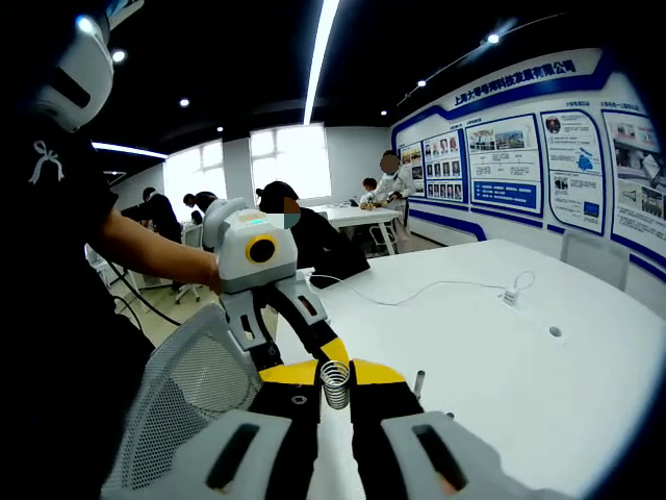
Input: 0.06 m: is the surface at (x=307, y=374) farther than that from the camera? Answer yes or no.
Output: yes
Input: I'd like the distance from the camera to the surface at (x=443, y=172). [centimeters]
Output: about 299.0 cm
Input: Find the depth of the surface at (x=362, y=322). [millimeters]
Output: about 485 mm
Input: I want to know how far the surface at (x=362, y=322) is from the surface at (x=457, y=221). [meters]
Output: about 3.123 m
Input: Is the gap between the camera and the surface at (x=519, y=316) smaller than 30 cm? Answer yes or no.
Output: no
